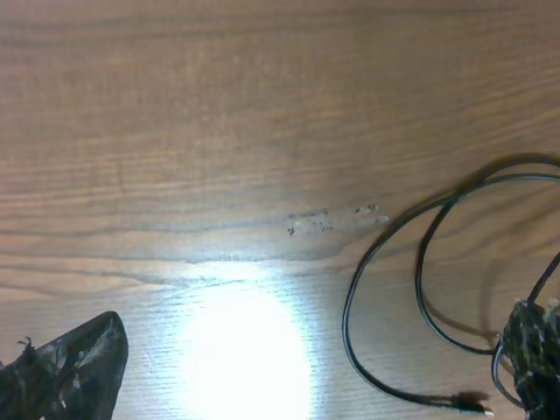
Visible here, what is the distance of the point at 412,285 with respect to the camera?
1.004 feet

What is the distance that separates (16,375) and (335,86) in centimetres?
26.2

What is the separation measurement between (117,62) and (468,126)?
272mm

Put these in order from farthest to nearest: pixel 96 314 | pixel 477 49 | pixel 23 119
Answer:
1. pixel 96 314
2. pixel 23 119
3. pixel 477 49

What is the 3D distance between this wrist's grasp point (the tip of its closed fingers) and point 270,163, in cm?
21.5

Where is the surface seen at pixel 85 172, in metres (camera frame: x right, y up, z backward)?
(-0.154, 0.030, -0.311)

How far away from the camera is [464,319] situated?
0.308m

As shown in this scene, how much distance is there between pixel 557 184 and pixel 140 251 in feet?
1.112

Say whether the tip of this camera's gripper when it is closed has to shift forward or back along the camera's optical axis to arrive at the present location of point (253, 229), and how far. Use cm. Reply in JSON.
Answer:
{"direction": "forward", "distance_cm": 21.3}

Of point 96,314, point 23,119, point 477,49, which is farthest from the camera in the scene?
point 96,314

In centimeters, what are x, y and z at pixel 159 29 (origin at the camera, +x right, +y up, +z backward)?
(-8.9, 13.4, -28.6)

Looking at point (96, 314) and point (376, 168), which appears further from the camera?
point (96, 314)

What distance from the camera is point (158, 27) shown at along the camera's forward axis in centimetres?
28.6

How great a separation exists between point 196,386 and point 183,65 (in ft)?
0.882

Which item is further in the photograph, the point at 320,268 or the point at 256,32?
the point at 320,268

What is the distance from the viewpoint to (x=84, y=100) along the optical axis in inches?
11.83

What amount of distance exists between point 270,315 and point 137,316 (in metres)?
0.113

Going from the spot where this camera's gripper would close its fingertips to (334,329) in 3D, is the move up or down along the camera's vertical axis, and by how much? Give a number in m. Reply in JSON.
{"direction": "down", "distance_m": 0.067}

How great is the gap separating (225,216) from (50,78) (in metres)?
0.169

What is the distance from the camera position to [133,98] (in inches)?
11.69

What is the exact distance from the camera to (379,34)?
27.4cm

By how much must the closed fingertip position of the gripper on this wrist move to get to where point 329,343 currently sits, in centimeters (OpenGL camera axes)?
(3.6, -8.0, -22.7)

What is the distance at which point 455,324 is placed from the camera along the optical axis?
1.016 ft

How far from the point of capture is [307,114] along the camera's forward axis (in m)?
0.289

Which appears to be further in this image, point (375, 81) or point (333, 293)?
point (333, 293)

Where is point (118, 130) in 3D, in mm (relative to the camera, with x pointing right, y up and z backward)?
(-125, 62, -302)

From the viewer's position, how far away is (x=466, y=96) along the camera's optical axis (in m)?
0.276
